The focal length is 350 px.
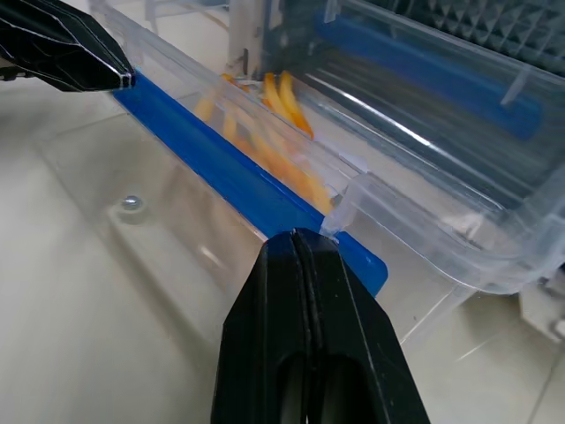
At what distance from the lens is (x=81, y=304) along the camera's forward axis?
0.175m

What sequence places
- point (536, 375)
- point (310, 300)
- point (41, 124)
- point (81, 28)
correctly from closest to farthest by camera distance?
point (310, 300) < point (81, 28) < point (536, 375) < point (41, 124)

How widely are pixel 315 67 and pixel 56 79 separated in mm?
203

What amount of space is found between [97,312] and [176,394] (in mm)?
59

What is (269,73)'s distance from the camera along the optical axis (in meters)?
0.261

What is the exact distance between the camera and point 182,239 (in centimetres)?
20.3

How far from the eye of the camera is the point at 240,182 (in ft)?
0.395

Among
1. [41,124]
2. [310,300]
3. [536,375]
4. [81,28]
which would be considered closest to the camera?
[310,300]

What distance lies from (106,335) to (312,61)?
242 mm

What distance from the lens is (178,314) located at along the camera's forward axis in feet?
0.572

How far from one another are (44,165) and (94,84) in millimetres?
142

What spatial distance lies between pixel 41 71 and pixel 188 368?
0.135 m

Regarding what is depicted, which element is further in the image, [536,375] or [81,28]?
[536,375]

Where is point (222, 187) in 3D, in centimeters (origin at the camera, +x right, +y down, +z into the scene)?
(-1.9, -0.8, 12.3)

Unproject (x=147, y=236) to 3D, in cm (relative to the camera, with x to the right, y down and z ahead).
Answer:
(-7.6, 1.5, 20.5)

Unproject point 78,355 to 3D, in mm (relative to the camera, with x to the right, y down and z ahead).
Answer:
(-91, 66, 158)

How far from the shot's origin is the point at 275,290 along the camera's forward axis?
0.216 feet

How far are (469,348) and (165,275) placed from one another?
16.1cm

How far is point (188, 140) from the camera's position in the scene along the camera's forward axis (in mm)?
133

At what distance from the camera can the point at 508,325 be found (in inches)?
7.17

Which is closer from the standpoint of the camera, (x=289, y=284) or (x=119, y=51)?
(x=289, y=284)

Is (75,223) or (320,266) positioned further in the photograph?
(75,223)

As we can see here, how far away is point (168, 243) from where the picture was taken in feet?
0.662
